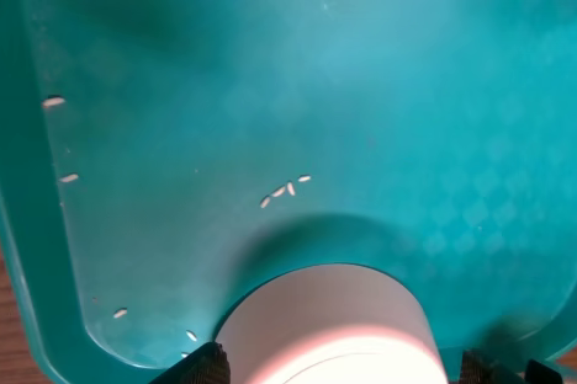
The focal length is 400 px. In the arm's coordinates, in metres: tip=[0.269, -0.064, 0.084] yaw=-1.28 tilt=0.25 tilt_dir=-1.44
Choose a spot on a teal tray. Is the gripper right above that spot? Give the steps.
Teal tray: at (451, 108)
Going straight down, the gripper lands at: (292, 202)
Error right in the picture ~ 0.070 m
Error up in the picture ~ 0.038 m
Picture right, in the arm's axes = (cos(yaw), sin(yaw)) = (cos(-1.28), sin(-1.28)) = (0.287, -0.958)
Picture up, in the arm's axes = (-sin(yaw), cos(yaw)) = (0.958, 0.287)
Move = error right * picture right + error up * picture up = 0.070 * (0.287, -0.958) + 0.038 * (0.958, 0.287) = (0.056, -0.056) m
Goal = tip + move = (0.269, -0.064) + (0.056, -0.056) = (0.325, -0.120) m
Length of the move = sqrt(0.056**2 + (-0.056)**2) = 0.079 m
Lined up (within 0.02 m)? 0.079 >= 0.02, so no
